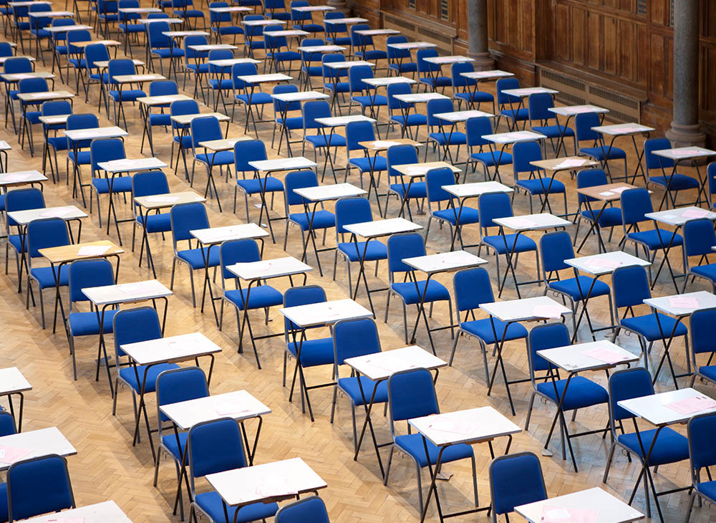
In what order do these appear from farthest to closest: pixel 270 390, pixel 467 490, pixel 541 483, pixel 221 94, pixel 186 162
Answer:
1. pixel 221 94
2. pixel 186 162
3. pixel 270 390
4. pixel 467 490
5. pixel 541 483

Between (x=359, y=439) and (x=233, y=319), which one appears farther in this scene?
(x=233, y=319)

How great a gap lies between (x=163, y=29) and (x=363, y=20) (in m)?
3.84

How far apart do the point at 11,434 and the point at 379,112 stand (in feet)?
35.9

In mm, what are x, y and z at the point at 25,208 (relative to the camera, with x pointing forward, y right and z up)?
(10430, -3368, 533)

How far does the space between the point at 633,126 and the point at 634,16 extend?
9.20 ft

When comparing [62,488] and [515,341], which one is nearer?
[62,488]

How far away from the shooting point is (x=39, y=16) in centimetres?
1844

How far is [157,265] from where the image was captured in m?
10.8

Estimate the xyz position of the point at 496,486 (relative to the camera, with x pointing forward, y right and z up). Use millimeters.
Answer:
(5766, 776, -1257)

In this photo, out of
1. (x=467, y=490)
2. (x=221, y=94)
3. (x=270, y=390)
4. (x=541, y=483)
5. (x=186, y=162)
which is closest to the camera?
(x=541, y=483)

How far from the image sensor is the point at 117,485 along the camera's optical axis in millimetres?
7031

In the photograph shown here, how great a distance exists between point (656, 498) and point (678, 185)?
5823 mm

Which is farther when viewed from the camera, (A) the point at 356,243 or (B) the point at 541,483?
(A) the point at 356,243

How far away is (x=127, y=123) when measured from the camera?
15.6 metres

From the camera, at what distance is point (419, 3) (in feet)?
67.5

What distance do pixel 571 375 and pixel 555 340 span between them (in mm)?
527

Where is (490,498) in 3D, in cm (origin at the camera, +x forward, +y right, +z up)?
(684, 88, -158)

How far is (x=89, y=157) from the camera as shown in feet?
40.8

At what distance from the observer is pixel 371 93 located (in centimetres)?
1670

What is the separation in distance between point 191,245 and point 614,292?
4906 millimetres

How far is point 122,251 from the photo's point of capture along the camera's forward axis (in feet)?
29.6

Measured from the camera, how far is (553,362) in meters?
7.05
